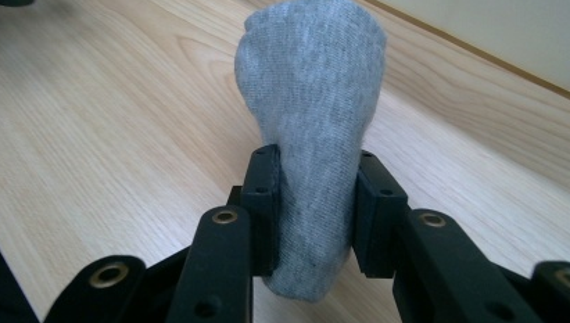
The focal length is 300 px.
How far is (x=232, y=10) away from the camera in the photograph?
0.597 feet

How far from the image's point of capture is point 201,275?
5.5 cm

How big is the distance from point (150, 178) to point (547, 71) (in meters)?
0.182

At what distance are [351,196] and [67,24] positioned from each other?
22.7 cm

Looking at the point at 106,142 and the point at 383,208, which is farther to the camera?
the point at 106,142

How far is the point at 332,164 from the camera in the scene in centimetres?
8.3

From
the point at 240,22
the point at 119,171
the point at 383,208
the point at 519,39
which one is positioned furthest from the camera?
the point at 240,22

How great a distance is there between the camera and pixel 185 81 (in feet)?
0.547

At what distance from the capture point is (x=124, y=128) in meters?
0.161

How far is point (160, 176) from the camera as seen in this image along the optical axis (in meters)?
0.146

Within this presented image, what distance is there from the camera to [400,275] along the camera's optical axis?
7.2 cm

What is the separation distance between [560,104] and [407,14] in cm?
8.0

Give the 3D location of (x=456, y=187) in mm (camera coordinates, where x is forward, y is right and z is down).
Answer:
(122, 70, 11)

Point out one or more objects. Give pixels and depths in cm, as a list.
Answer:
- grey sock (312, 133): 8.3 cm

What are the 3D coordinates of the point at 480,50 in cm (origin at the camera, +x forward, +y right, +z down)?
(14.1, 9.2, -5.2)

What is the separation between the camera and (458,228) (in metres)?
0.067

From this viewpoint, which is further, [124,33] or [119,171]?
[124,33]

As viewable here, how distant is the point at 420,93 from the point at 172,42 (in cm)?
14.3
